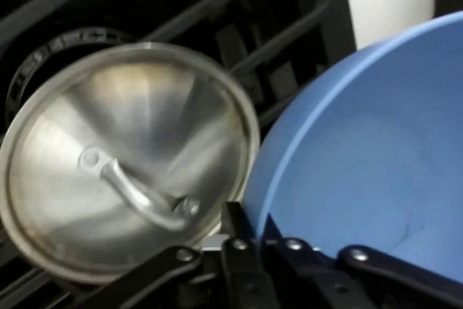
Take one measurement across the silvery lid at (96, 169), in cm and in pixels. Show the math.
Actual size: about 18.3 cm
Edge pixels: (0, 215), (248, 99)
Size in pixels = sqrt((248 - 0)^2 + (215 - 99)^2) = 274 px
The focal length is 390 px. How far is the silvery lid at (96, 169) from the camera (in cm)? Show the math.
Distance from the camera = focal length * actual size / size in pixels = 390 * 18.3 / 274 = 26.0 cm
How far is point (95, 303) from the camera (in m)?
0.10
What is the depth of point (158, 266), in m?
0.12
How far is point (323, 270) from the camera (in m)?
0.11
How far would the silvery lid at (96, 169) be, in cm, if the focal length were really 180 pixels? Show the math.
Distance from the camera = focal length * actual size / size in pixels = 180 * 18.3 / 274 = 12.0 cm
